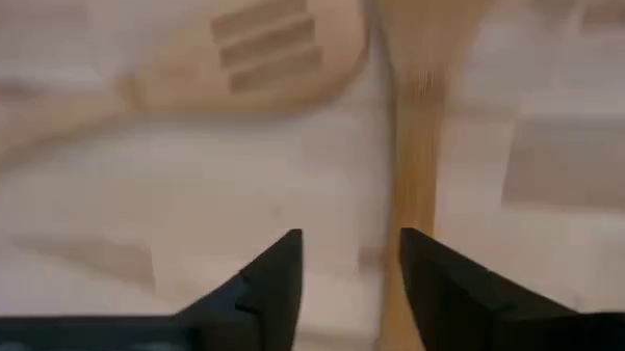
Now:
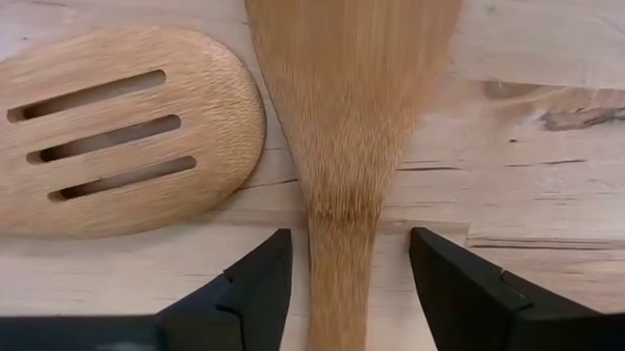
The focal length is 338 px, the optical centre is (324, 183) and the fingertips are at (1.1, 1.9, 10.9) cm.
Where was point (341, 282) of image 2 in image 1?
[419, 152]
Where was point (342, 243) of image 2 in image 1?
[421, 118]
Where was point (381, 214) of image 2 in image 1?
[449, 96]
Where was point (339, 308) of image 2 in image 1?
[416, 175]
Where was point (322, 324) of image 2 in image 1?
[404, 187]
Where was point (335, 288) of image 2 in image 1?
[415, 156]
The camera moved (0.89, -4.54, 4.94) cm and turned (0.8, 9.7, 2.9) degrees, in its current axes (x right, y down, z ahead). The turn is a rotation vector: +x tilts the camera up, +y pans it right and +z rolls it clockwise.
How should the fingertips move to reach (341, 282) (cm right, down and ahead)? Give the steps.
In image 1: (419, 152)
Lens distortion: small
Corrected for the turn = (419, 152) rotated by (-0.8, -9.7, -2.9) degrees = (358, 154)
Parallax in y = 154 - 282 = -128 px
Pixels from centre = 154 - 183 = -29 px
Depth = (focal length · move down - pixels from centre · move ahead) / parallax = (338 · (-4.54) - (-29) · 4.94) / (-128) = (-1534.52 - (-143.26)) / (-128) = -1391.26 / (-128) = 10.9 cm
Right of the camera = (x - centre x) · depth / focal length = (341 - 324) · 10.9 / 338 = 0.5 cm
Down from the camera = (y - centre y) · depth / focal length = (282 - 183) · 10.9 / 338 = 3.2 cm
From the fingertips = (right, down, depth) - fingertips = (0.5, 3.2, 10.9) - (1.1, 1.9, 10.9) = (-0.6, 1.3, 0.0) cm
If I closed now, would that point be between the fingertips? maybe
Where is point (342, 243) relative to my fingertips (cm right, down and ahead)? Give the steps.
In image 1: (421, 118)
Lens distortion: small
Corrected for the turn = (421, 118) rotated by (-0.8, -9.7, -2.9) degrees = (358, 122)
Parallax in y = 122 - 243 = -121 px
Pixels from centre = 122 - 183 = -61 px
Depth = (focal length · move down - pixels from centre · move ahead) / parallax = (338 · (-4.54) - (-61) · 4.94) / (-121) = (-1534.52 - (-301.34)) / (-121) = -1233.18 / (-121) = 10.2 cm
Right of the camera = (x - centre x) · depth / focal length = (342 - 324) · 10.2 / 338 = 0.5 cm
Down from the camera = (y - centre y) · depth / focal length = (243 - 183) · 10.2 / 338 = 1.8 cm
From the fingertips = (right, down, depth) - fingertips = (0.5, 1.8, 10.2) - (1.1, 1.9, 10.9) = (-0.6, -0.1, -0.7) cm
If I closed now, would that point be between the fingertips? yes
